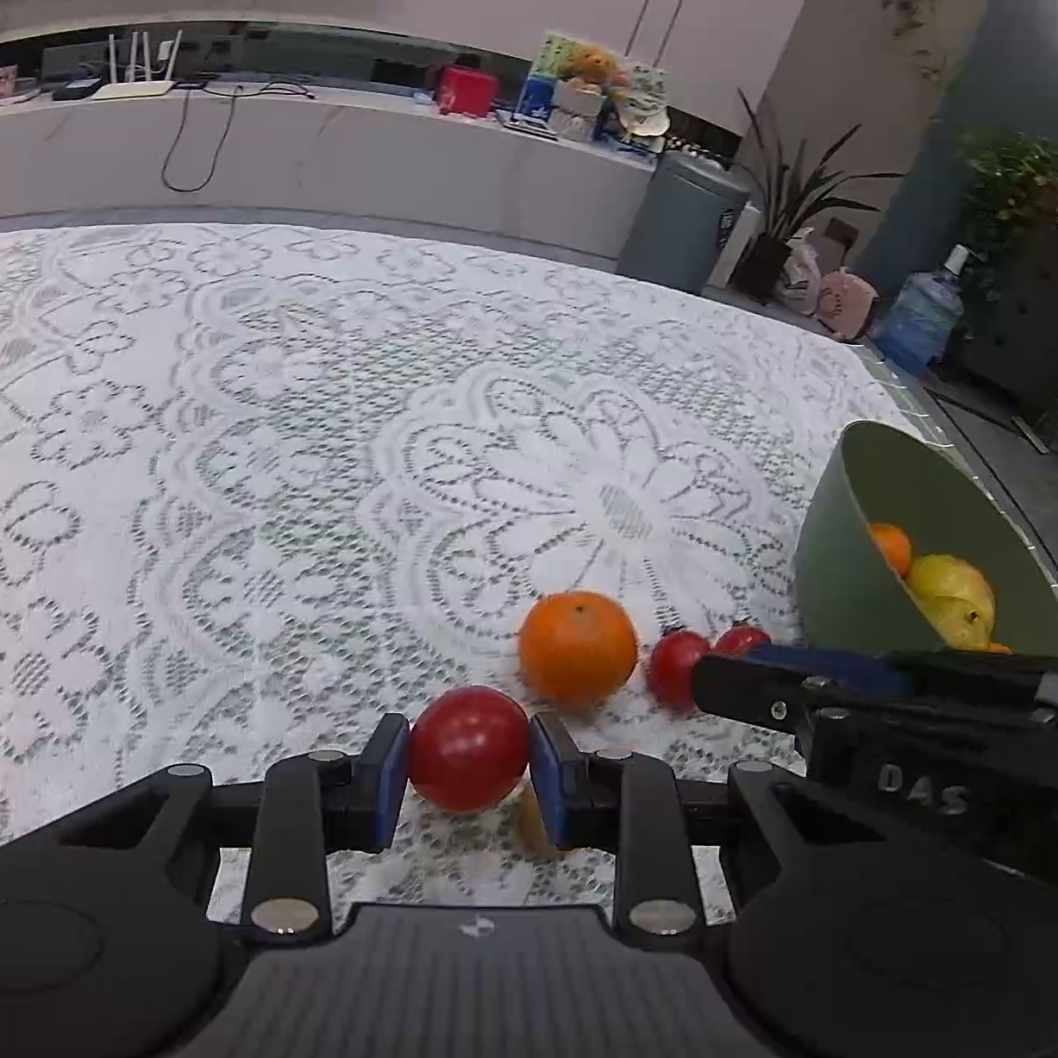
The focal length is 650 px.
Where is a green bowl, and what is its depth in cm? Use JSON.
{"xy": [882, 472], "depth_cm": 33.6}
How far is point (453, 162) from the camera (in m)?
1.41
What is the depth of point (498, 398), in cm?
36.4
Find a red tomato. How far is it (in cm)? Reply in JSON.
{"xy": [470, 745], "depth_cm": 14.7}
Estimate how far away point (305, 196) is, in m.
1.41
